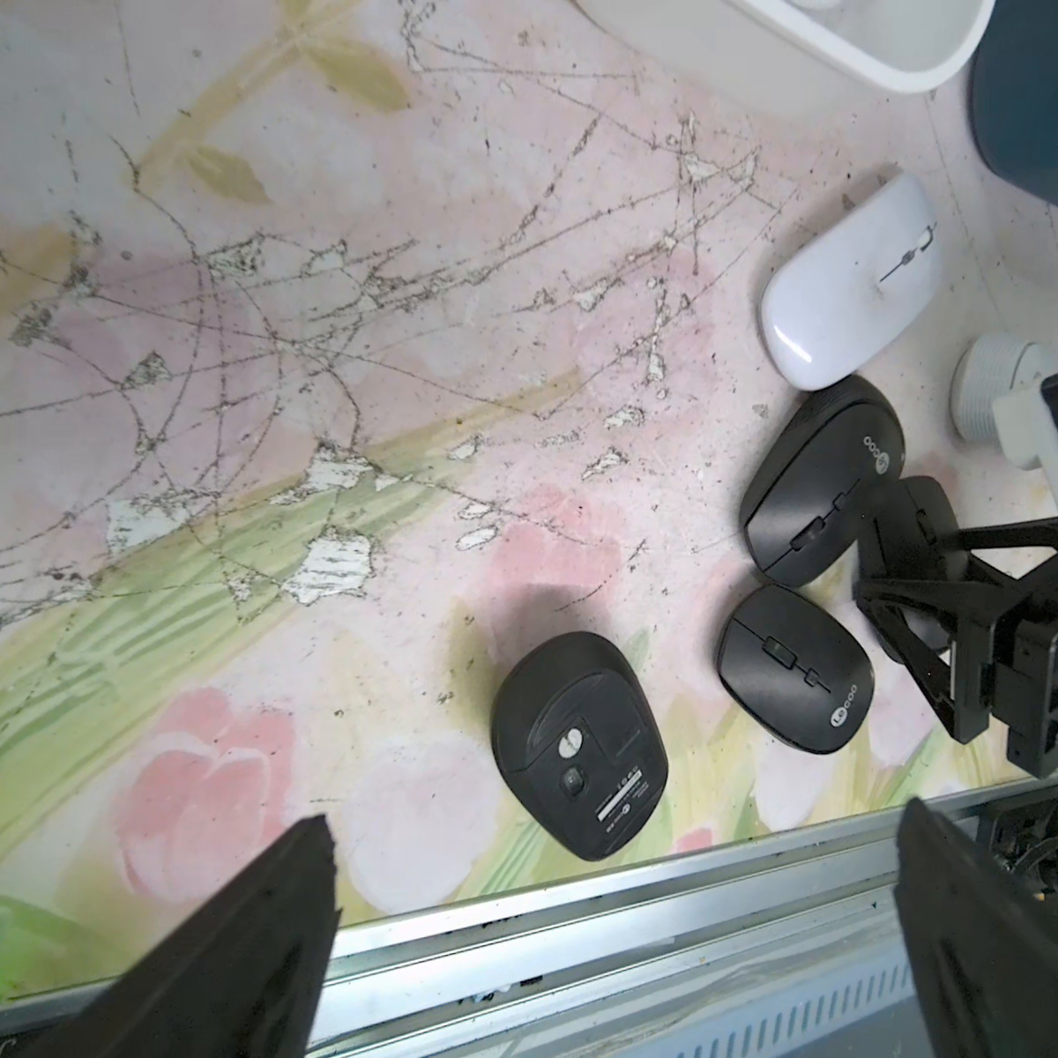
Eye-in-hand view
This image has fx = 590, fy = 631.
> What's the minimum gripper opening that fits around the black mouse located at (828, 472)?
5.6 cm
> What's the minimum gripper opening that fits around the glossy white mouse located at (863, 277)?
5.6 cm
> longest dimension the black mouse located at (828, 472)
9.0 cm
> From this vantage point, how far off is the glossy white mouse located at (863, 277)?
25.3 cm
